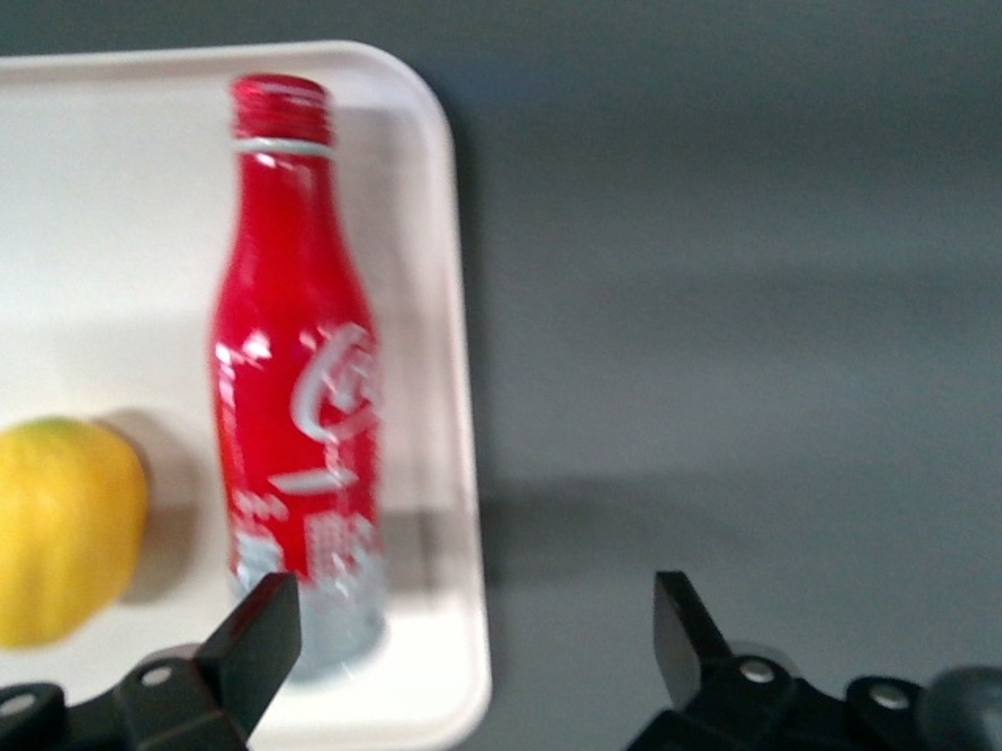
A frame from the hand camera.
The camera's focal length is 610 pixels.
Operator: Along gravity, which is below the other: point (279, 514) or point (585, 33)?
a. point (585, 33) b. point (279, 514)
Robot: a.
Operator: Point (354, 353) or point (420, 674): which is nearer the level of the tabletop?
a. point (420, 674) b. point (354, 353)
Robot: a.
